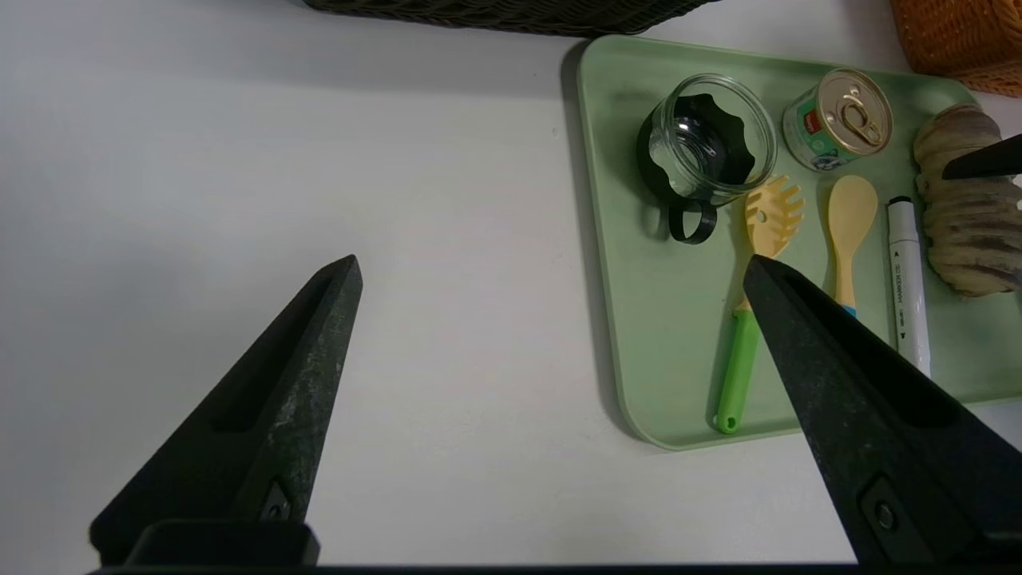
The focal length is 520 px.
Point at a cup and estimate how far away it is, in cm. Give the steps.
Location: (707, 134)
Edges: (656, 196), (757, 98)
Size in pixels = √((757 - 656)² + (196 - 98)²) = 141 px
Physical size ≈ 8.6 cm
Depth = focal length · physical size / size in pixels = 520 · 8.6 / 141 = 31.7 cm
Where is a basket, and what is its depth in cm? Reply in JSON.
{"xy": [960, 34], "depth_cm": 39.4}
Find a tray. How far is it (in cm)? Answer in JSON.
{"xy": [668, 278], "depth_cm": 32.3}
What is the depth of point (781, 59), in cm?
38.0
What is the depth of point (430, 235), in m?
0.289
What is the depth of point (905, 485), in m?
0.072
